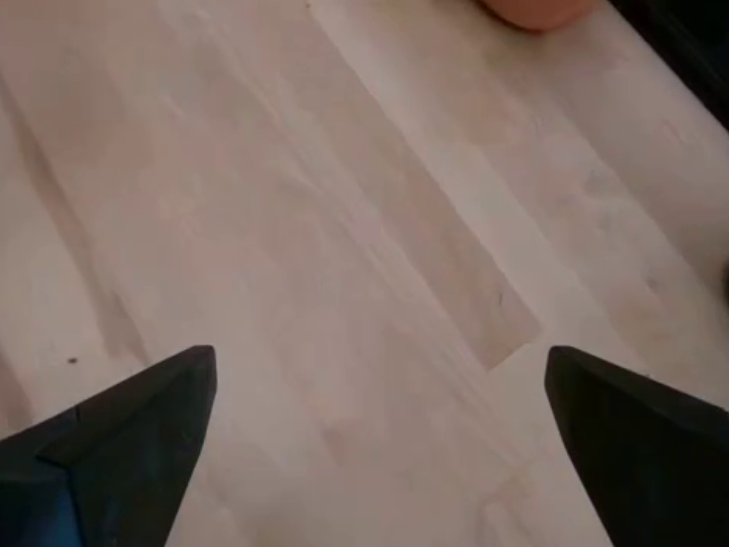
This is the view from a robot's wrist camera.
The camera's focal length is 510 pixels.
Distance from camera to the spot at (50, 55): does it exceed 490 millimeters?
Answer: No
So how far is the spot at (348, 466) from the spot at (50, 55) (millimeters)? Digits only.
Answer: 256
Estimate depth: the spot at (314, 421). [millimeters] Digits only.
Answer: 221
Tell me the distance between the camera and the spot at (255, 33). [millimeters] Digits only.
Answer: 310
Order the spot at (348, 466) and the spot at (157, 482) by distance to the camera: which is closest?
Answer: spot at (157, 482)
Determine the distance from the spot at (157, 482) to the spot at (412, 148). [millimeters] Digits only.
Answer: 266
What depth does the camera see the spot at (412, 148) at (millimeters)? Digits only.
Answer: 312
What's the range from the camera to the spot at (103, 179) (millimeters)? Digits only.
Answer: 235
